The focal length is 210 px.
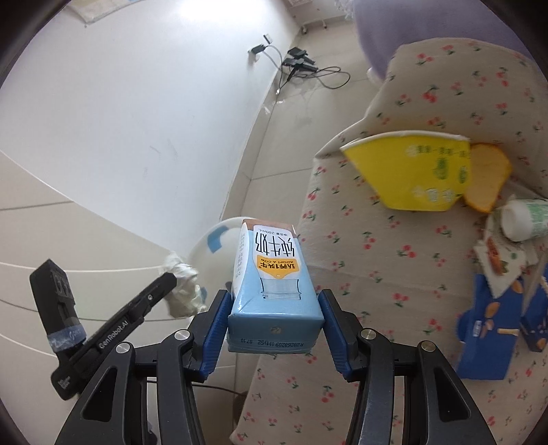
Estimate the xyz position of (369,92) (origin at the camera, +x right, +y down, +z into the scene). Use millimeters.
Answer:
(420, -661, 703)

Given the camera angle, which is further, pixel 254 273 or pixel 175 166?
pixel 175 166

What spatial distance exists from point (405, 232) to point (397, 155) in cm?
7.6

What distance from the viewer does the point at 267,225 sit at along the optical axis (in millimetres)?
175

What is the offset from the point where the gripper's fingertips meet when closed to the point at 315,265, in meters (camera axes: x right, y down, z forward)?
(0.040, -0.011, 0.085)

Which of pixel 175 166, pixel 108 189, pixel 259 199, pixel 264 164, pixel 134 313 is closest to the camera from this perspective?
pixel 134 313

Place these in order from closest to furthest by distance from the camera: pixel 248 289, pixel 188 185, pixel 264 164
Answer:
1. pixel 248 289
2. pixel 188 185
3. pixel 264 164

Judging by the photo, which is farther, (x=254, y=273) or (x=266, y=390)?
(x=266, y=390)

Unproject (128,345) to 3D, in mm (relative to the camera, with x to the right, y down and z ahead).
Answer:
(-59, 42, 62)

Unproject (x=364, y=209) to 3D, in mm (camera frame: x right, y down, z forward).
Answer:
(95, -33, 209)

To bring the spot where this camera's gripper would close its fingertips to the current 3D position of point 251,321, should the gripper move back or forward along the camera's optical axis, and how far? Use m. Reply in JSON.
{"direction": "back", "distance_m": 0.036}

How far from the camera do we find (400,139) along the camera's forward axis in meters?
0.140

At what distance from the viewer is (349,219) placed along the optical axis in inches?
8.43

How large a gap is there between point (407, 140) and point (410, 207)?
0.192 ft

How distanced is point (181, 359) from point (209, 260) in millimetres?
311

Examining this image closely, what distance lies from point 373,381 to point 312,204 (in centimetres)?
21.1

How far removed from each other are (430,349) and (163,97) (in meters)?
0.737

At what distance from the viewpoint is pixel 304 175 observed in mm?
695

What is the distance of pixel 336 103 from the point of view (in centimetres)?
76.9

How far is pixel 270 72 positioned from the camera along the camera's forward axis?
3.188 feet

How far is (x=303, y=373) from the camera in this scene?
176 millimetres

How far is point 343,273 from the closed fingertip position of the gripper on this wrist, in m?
0.094

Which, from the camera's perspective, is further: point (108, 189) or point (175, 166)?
point (175, 166)

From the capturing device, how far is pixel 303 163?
0.717m

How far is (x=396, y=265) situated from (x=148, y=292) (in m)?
0.233

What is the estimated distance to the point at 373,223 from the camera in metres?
0.199

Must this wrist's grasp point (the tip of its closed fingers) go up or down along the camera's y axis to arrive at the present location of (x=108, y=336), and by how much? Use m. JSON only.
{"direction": "down", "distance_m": 0.035}
